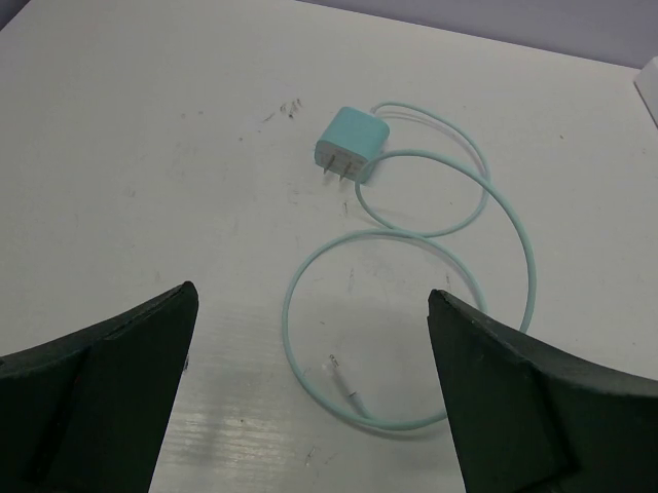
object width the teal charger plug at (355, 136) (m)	0.039
